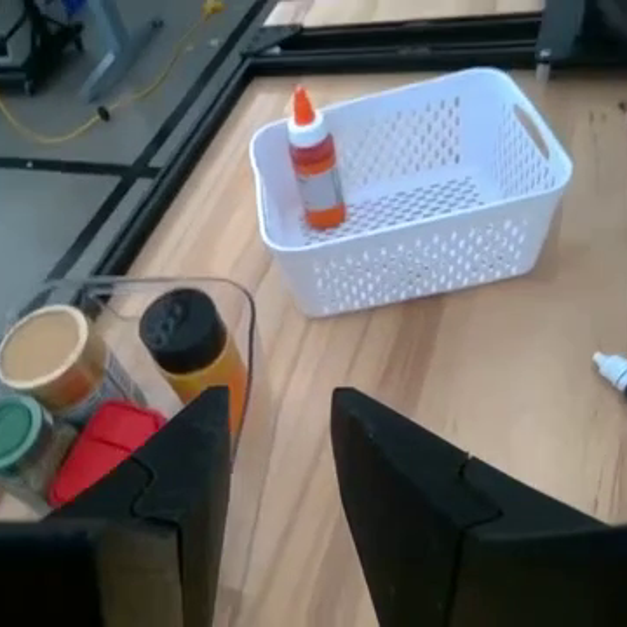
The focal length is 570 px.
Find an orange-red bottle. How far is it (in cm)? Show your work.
Position in the image: (316, 157)
Edges: (302, 87), (325, 228)
Span in the image = √((325 - 302)² + (228 - 87)²) = 143 px
True span ≈ 11.5 cm
Distance from the camera = focal length × true span / span in the image = 570 × 11.5 / 143 = 45.8 cm
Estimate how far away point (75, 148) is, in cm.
233.7
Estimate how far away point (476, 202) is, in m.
0.449
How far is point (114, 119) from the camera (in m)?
2.409
